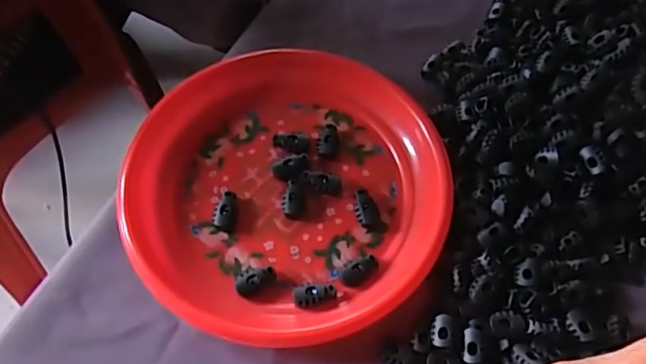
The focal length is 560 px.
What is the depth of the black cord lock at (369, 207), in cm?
40.6
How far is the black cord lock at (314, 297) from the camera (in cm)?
37.6
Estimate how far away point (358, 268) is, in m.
0.380
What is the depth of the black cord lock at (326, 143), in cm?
43.3
